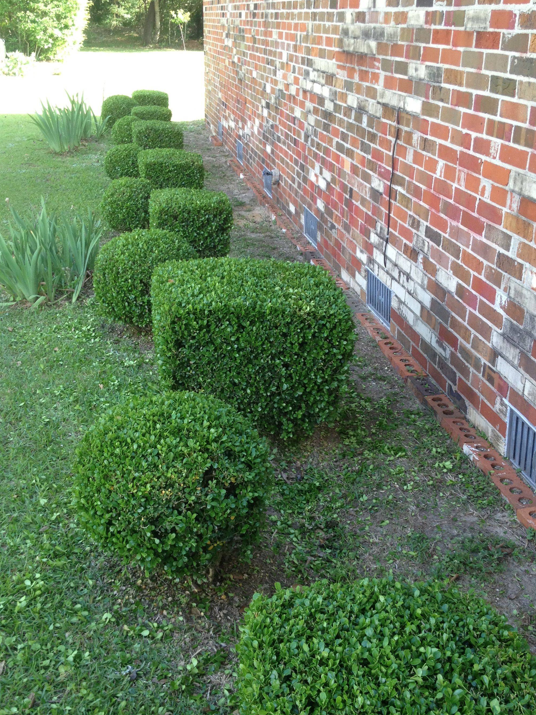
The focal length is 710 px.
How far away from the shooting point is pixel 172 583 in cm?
249

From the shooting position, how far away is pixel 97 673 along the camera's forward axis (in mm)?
2123

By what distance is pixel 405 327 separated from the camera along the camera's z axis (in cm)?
410

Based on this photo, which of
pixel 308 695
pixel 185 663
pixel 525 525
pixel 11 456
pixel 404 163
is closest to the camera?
pixel 308 695

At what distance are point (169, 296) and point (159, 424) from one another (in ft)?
3.11

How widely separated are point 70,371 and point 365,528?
2.09 m

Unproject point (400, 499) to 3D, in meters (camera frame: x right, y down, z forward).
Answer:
(0.54, 0.58, 2.93)

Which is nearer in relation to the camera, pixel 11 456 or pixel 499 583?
pixel 499 583

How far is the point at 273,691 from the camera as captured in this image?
1427mm

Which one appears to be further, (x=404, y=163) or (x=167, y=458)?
(x=404, y=163)

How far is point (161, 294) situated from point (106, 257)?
1357mm

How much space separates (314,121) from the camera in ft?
18.9

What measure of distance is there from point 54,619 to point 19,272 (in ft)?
10.2

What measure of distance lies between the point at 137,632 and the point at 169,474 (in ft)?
1.79

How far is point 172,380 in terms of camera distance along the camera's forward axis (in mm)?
3232

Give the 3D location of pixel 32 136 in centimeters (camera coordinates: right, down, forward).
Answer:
(-393, -370, 1191)

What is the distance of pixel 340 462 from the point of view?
3.22 meters

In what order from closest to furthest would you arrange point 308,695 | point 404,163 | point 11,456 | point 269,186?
point 308,695, point 11,456, point 404,163, point 269,186

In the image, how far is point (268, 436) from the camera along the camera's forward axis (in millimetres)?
3365

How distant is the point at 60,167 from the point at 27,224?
449 cm

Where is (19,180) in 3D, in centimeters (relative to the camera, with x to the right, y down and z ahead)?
(-308, -219, 881)

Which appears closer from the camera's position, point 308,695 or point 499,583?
point 308,695

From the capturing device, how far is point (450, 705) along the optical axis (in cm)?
134
